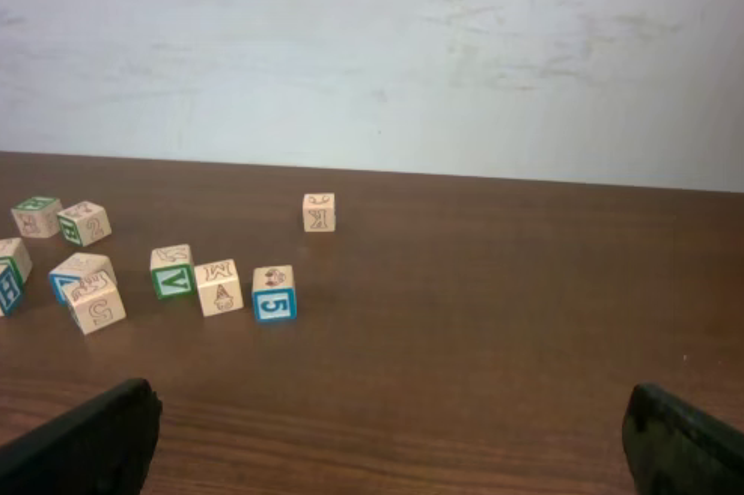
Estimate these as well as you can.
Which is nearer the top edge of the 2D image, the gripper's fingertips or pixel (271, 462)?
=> the gripper's fingertips
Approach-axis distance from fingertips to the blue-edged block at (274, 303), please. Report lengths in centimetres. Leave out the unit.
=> 23.7
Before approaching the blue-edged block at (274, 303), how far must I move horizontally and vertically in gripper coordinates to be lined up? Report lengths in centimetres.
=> left: 8.7, down: 13.2
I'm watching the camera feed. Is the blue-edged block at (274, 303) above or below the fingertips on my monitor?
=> above
